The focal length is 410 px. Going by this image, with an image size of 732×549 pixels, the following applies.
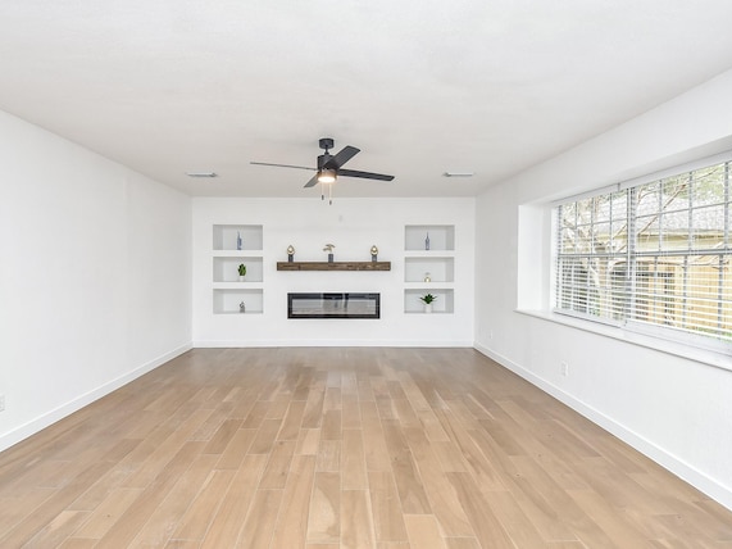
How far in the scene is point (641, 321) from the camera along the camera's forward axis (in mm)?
3475

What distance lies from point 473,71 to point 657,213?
80.5 inches

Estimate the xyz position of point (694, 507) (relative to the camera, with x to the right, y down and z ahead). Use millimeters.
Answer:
(1791, 1273, 2349)

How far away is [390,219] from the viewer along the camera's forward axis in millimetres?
6605

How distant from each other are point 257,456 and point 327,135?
8.09 ft

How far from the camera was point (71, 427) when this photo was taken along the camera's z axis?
3.23 m

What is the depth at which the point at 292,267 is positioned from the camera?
6.39 meters

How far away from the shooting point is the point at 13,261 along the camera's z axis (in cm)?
293

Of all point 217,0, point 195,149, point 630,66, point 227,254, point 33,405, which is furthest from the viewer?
point 227,254

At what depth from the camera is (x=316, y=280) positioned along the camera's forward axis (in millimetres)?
6589

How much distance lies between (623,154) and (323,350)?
448 centimetres

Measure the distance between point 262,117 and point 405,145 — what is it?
133 centimetres

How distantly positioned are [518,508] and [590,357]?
6.08ft

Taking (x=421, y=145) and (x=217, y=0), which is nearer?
(x=217, y=0)

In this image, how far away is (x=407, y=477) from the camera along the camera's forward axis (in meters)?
2.57

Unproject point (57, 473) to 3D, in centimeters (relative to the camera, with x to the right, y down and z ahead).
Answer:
(-195, 126, 253)

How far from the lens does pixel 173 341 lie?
5.74 metres

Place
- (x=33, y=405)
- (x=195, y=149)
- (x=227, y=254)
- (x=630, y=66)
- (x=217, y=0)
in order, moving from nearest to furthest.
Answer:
(x=217, y=0) < (x=630, y=66) < (x=33, y=405) < (x=195, y=149) < (x=227, y=254)

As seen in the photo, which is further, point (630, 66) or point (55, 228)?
point (55, 228)

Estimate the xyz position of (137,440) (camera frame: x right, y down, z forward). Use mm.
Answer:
(-1710, 1243, 3032)

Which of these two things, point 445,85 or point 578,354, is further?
point 578,354

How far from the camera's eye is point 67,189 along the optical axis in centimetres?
351

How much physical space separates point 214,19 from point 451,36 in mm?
1076
